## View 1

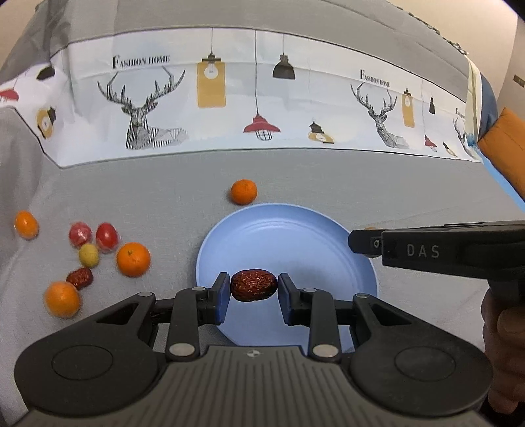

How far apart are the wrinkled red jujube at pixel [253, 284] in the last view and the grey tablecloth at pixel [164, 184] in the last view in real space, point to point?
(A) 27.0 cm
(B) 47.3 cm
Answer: A
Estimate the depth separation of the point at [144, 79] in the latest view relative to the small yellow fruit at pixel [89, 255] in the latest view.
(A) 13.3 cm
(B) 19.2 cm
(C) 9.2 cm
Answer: B
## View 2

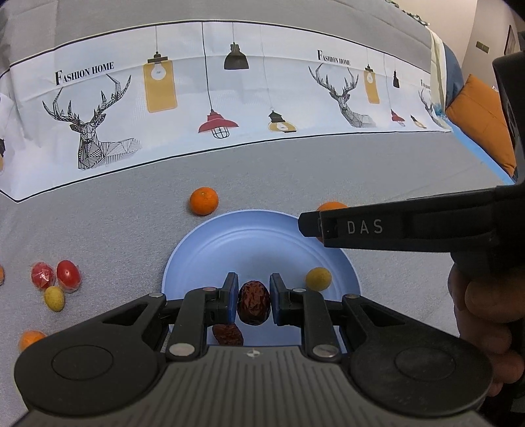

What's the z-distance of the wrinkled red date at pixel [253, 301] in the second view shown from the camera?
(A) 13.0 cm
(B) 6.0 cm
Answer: A
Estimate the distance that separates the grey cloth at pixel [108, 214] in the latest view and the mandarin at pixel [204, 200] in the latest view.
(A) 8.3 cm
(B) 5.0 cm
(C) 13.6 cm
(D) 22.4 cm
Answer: C
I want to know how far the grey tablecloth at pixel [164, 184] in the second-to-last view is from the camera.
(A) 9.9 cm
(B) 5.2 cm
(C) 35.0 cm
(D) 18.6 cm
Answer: C
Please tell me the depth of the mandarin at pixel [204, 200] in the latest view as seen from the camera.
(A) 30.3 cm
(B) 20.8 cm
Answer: A
